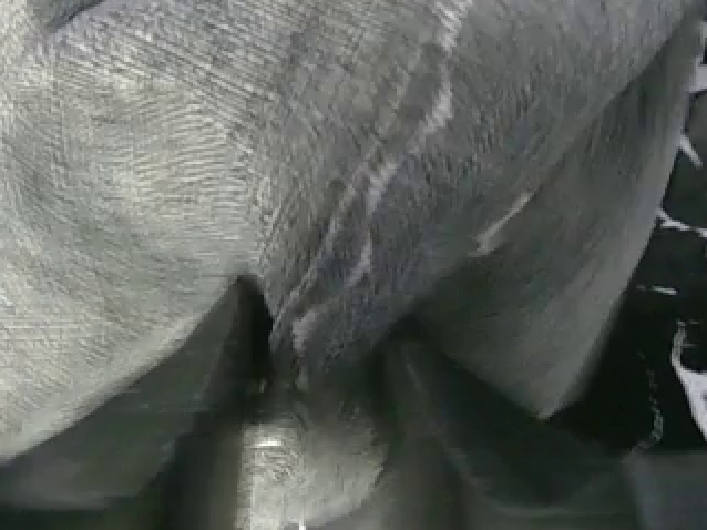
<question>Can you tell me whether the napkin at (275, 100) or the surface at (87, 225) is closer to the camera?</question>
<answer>napkin at (275, 100)</answer>
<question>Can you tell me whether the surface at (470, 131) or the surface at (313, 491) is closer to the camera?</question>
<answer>surface at (470, 131)</answer>
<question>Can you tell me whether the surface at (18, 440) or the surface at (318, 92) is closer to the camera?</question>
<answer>surface at (318, 92)</answer>
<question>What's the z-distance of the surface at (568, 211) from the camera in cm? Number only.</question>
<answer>12.9</answer>
